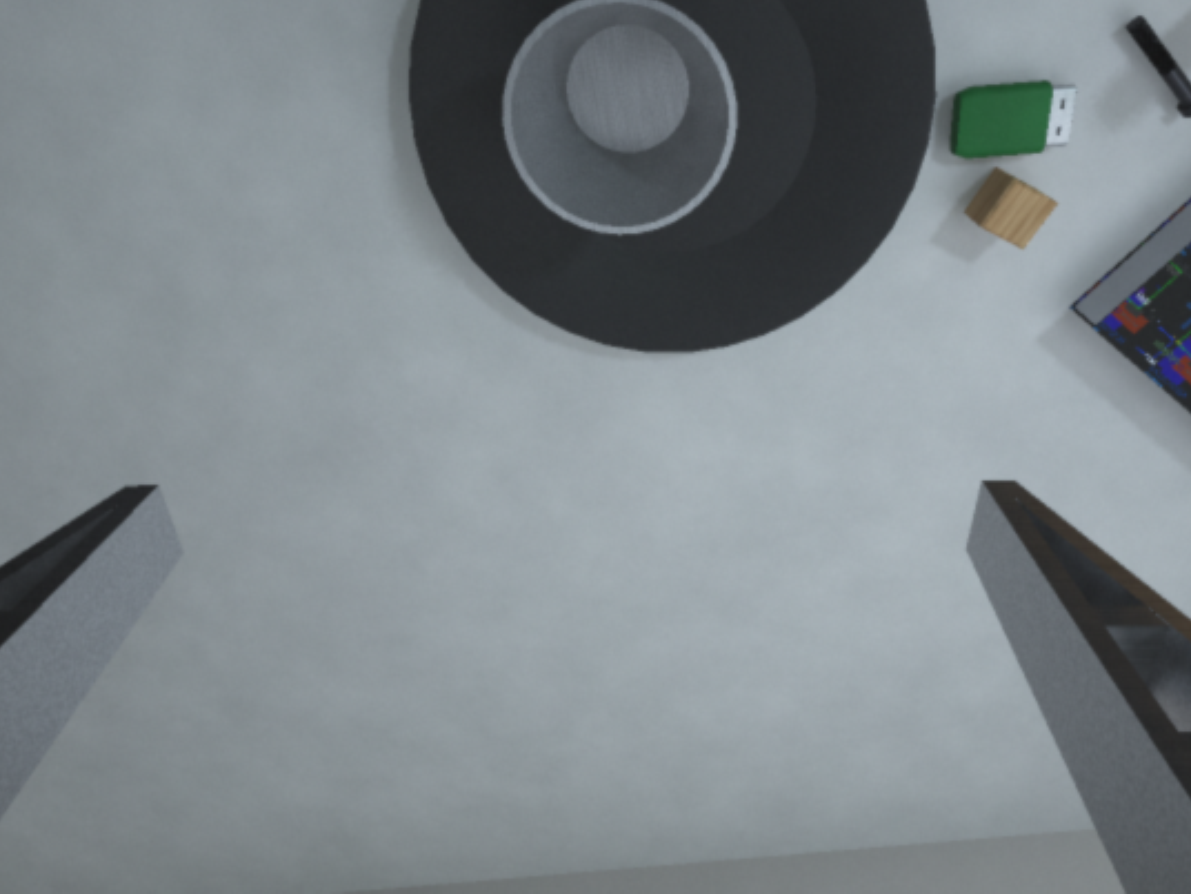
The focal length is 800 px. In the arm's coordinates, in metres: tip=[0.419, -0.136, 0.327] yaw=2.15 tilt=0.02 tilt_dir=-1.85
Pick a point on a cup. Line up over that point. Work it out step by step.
Cup: pixel (618, 114)
Spot straight below the gripper: (642, 88)
Gap right in the picture ~ -0.011 m
Gap up in the picture ~ -0.011 m
Picture right, in the arm's axes = (cos(yaw), sin(yaw)) = (cos(2.15), sin(2.15)) = (-0.547, 0.837)
Picture up, in the arm's axes = (-sin(yaw), cos(yaw)) = (-0.837, -0.547)
Move = gap right * picture right + gap up * picture up = -0.011 * (-0.547, 0.837) + (-0.011) * (-0.837, -0.547) = (0.015, -0.003) m
New position = tip + move = (0.419, -0.136) + (0.015, -0.003) = (0.434, -0.139) m
Distance to move = sqrt(0.015**2 + (-0.003)**2) = 0.015 m
Already lined up (within 0.02 m)? 0.015 < 0.02, so yes
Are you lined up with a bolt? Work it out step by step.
Bolt: pixel (1169, 70)
Spot straight below the gripper: (642, 88)
Gap right in the picture ~ 0.239 m
Gap up in the picture ~ 0.006 m
Picture right, in the arm's axes = (cos(yaw), sin(yaw)) = (cos(2.15), sin(2.15)) = (-0.547, 0.837)
Picture up, in the arm's axes = (-sin(yaw), cos(yaw)) = (-0.837, -0.547)
Move = gap right * picture right + gap up * picture up = 0.239 * (-0.547, 0.837) + 0.006 * (-0.837, -0.547) = (-0.136, 0.197) m
New position = tip + move = (0.419, -0.136) + (-0.136, 0.197) = (0.283, 0.061) m
Distance to move = sqrt((-0.136)**2 + 0.197**2) = 0.239 m
Lined up (within 0.02 m)? 0.239 >= 0.02, so no
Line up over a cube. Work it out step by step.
Cube: pixel (1009, 207)
Spot straight below the gripper: (642, 88)
Gap right in the picture ~ 0.172 m
Gap up in the picture ~ -0.053 m
Picture right, in the arm's axes = (cos(yaw), sin(yaw)) = (cos(2.15), sin(2.15)) = (-0.547, 0.837)
Picture up, in the arm's axes = (-sin(yaw), cos(yaw)) = (-0.837, -0.547)
Move = gap right * picture right + gap up * picture up = 0.172 * (-0.547, 0.837) + (-0.053) * (-0.837, -0.547) = (-0.050, 0.173) m
New position = tip + move = (0.419, -0.136) + (-0.050, 0.173) = (0.369, 0.037) m
Distance to move = sqrt((-0.050)**2 + 0.173**2) = 0.180 m
Already lined up (within 0.02 m)? 0.180 >= 0.02, so no
